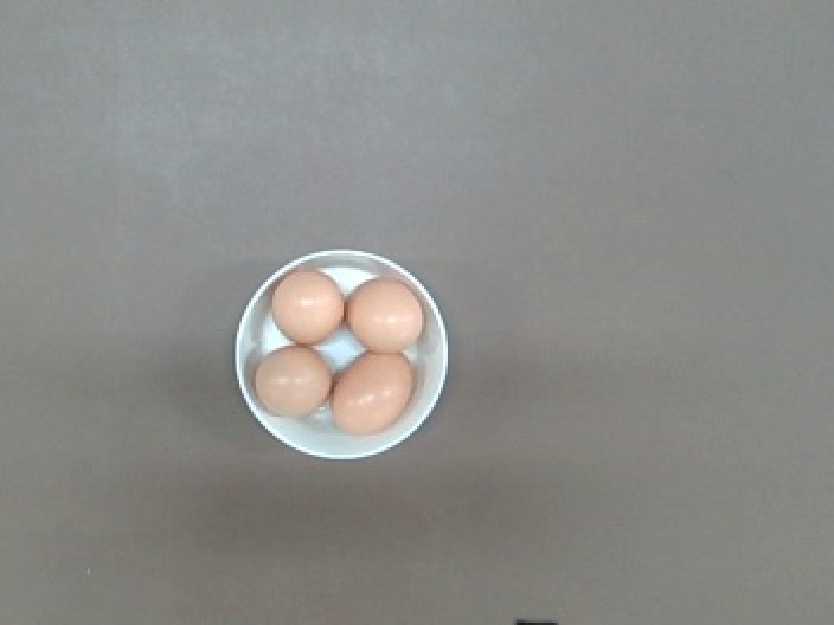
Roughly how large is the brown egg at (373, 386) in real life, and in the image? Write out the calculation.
Real size ~ 4.4 cm
Opposite edges: (373, 353), (373, 432)
Apparent size = 432 - 353 = 79 px
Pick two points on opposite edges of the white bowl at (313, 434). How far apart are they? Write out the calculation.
Real size ~ 11.9 cm
Opposite edges: (235, 353), (446, 353)
Apparent size = 446 - 235 = 211 px
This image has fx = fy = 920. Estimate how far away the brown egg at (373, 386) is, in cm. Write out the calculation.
Depth = focal length * real size / apparent size = 920 * 4.4 / 79 = 51.2 cm
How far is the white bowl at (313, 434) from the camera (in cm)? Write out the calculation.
Depth = focal length * real size / apparent size = 920 * 11.9 / 211 = 51.9 cm
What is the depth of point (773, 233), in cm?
55.3
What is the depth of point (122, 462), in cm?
56.9
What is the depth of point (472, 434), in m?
0.567
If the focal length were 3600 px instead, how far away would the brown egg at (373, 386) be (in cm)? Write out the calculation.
Depth = focal length * real size / apparent size = 3600 * 4.4 / 79 = 200.5 cm
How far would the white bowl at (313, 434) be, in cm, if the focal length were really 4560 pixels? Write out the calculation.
Depth = focal length * real size / apparent size = 4560 * 11.9 / 211 = 257.2 cm
